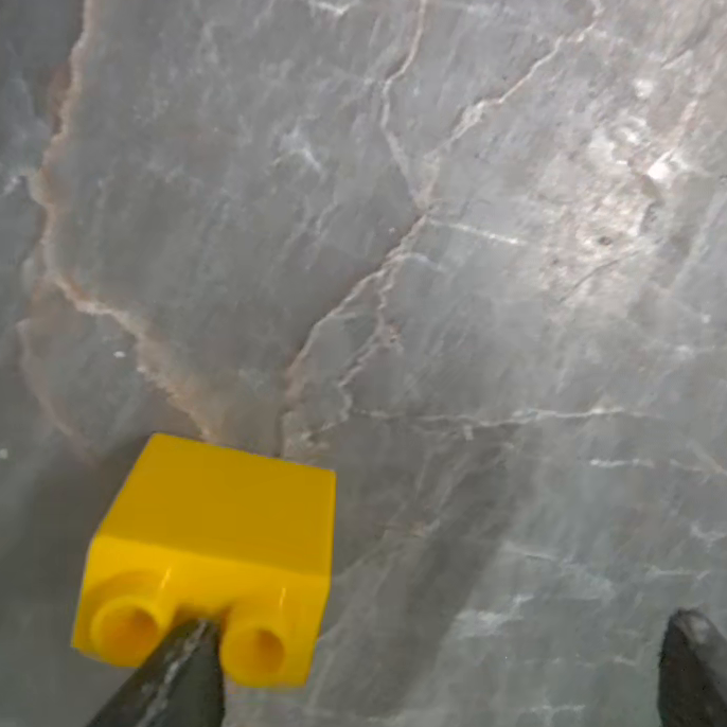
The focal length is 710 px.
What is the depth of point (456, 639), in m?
0.133
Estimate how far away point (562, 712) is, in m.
0.139
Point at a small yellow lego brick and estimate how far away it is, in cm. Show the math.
Position in the image: (217, 527)
Endpoints: (92, 540), (328, 587)
Span in the image = √((328 − 92)² + (587 − 540)²) = 241 px
True span ≈ 3.0 cm
Depth = focal length × true span ÷ span in the image = 710 × 3.0 ÷ 241 = 8.8 cm
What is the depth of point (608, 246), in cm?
12.1
